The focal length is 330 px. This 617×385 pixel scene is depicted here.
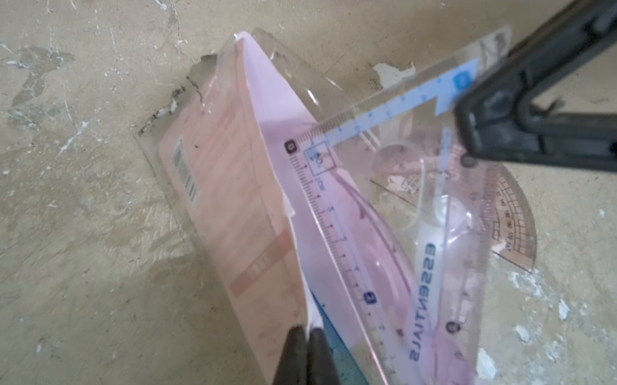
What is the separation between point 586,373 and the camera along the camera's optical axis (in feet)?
0.534

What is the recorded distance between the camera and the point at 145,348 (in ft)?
0.492

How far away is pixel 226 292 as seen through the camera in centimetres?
15.8

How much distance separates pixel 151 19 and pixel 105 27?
2.9 cm

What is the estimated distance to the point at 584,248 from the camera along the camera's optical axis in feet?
0.608

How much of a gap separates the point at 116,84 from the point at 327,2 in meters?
0.157

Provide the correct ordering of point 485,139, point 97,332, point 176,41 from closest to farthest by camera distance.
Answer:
point 485,139
point 97,332
point 176,41

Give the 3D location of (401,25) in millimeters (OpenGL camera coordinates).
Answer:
(70, 118, -236)

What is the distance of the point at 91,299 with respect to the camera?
6.08 inches

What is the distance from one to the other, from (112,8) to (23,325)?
0.612 feet

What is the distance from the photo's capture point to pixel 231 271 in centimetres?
14.9

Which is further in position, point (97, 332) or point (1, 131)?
point (1, 131)

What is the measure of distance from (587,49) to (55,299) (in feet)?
0.676

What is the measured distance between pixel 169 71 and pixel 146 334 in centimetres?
14.2

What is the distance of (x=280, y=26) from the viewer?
0.737 ft

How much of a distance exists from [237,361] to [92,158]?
0.411 ft

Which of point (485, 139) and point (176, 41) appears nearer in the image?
point (485, 139)

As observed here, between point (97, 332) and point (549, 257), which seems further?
point (549, 257)

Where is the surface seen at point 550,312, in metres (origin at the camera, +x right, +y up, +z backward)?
(0.123, -0.057, -0.171)

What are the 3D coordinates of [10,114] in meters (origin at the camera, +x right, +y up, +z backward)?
(-0.168, 0.041, -0.182)

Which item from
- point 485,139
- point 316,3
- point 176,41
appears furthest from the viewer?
point 316,3

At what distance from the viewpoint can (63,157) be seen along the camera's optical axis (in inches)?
6.93

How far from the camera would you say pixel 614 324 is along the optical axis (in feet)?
0.564
